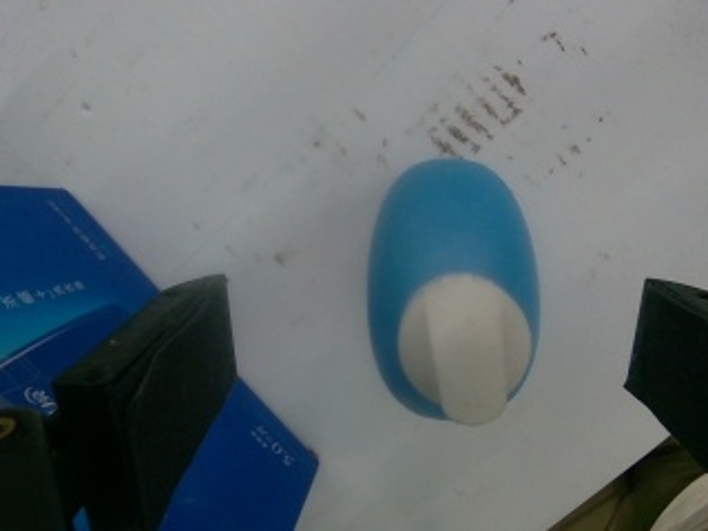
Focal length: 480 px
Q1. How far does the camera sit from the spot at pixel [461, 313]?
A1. 11.5 cm.

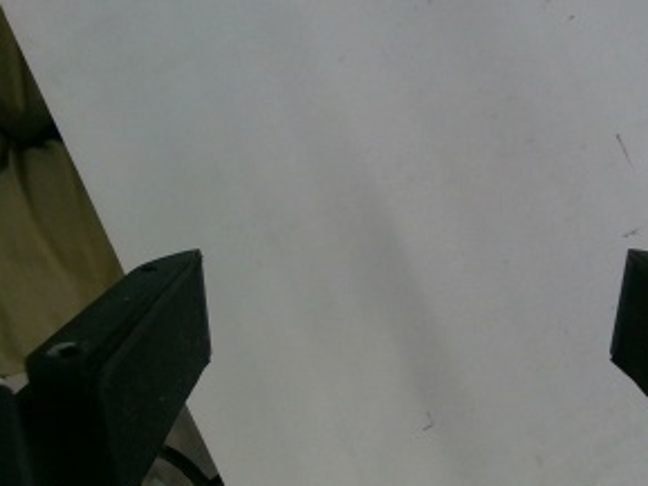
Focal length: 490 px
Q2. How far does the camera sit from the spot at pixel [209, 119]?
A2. 23.8 cm.

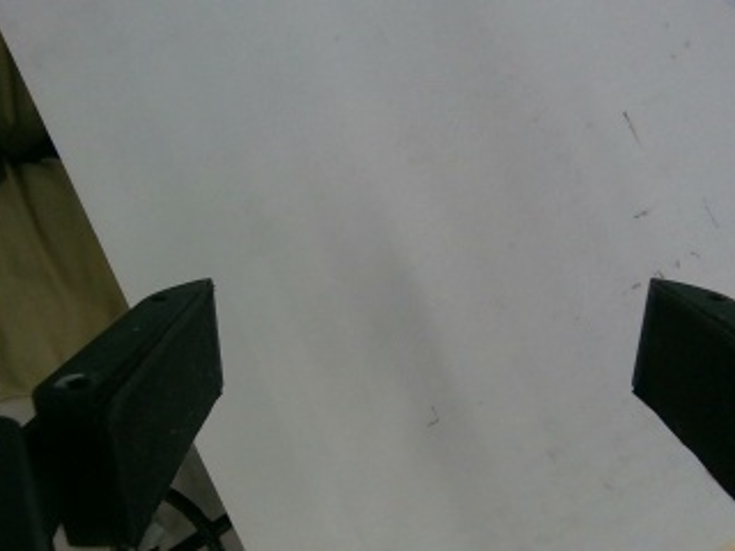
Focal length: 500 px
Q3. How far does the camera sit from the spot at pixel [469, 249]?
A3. 22.0 cm.

